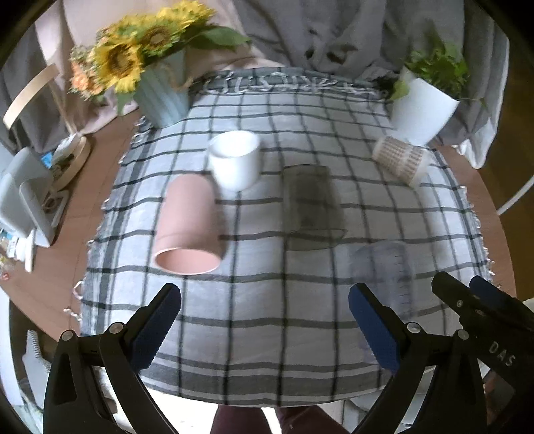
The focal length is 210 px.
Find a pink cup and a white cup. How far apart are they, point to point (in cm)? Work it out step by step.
Pink cup: at (188, 223), depth ≈ 19.3 cm
White cup: at (235, 158), depth ≈ 22.4 cm
Offset in the image plane ≈ 8.5 cm
Depth offset = 22.4 − 19.3 = 3.1 cm
Distance = √(offset in the image plane² + depth offset²) = √(8.5² + 3.1²) = 9.0 cm
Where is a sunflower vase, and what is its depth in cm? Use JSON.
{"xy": [160, 90], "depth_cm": 28.1}
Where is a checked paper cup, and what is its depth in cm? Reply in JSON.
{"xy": [399, 160], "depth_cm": 25.9}
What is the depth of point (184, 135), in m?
0.350
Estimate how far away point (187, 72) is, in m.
0.300
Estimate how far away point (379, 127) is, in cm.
35.9
